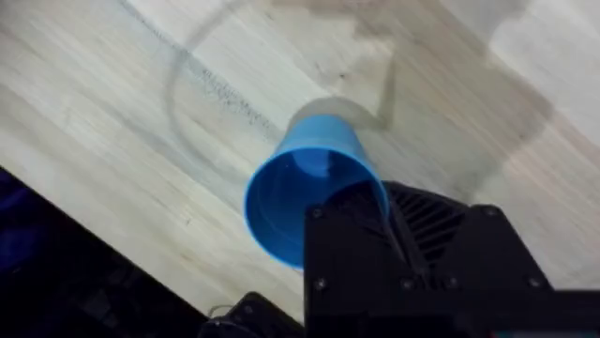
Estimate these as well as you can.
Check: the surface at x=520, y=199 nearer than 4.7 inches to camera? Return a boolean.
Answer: false
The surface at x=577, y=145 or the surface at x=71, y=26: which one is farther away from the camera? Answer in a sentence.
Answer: I'd go with the surface at x=71, y=26.
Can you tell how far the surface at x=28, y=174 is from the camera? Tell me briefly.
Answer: About 13.5 inches.
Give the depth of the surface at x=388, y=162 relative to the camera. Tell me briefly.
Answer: About 10.7 inches from the camera.
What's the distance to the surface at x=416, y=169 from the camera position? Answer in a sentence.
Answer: The surface at x=416, y=169 sits about 10.6 inches away.
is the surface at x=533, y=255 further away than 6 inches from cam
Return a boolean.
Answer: true
